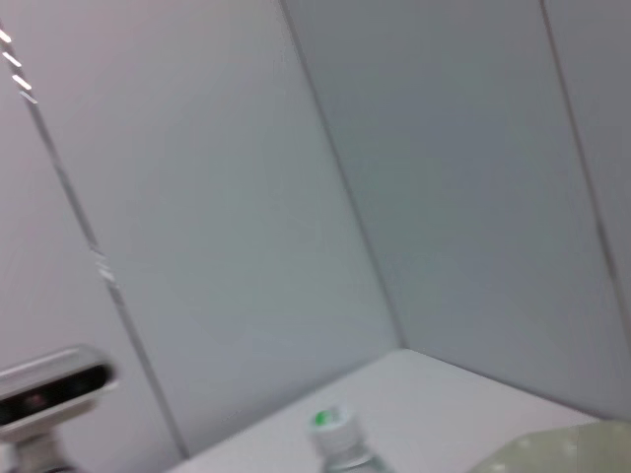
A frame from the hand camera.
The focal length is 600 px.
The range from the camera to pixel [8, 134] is 722 mm.
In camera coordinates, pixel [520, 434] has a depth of 606 mm.
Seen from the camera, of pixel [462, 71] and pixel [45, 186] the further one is pixel [45, 186].
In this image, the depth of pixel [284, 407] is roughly 855 mm.
